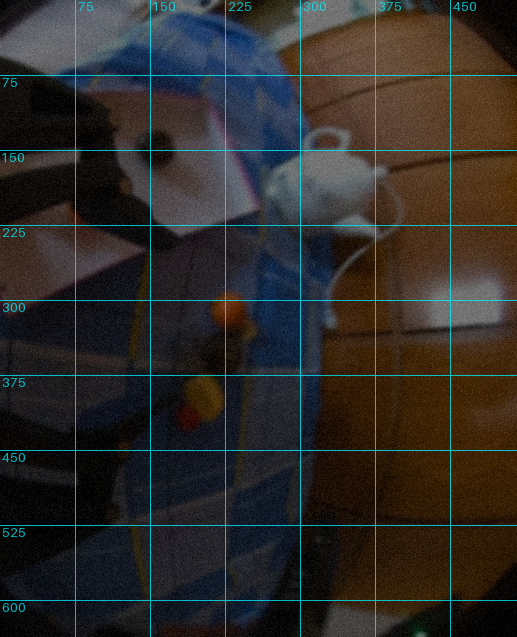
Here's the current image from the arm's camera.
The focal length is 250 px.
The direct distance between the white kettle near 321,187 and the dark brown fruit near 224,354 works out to 27.9 cm.
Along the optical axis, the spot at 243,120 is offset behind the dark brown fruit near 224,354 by 8.1 cm.
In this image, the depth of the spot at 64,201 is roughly 4.9 cm.
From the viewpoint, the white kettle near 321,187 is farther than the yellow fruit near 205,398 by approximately 8.4 cm.
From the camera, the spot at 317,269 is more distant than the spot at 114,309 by 28.9 cm.
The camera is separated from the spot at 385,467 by 34.4 cm.
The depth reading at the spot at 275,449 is 34.2 cm.
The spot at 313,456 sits 42.8 cm from the camera.
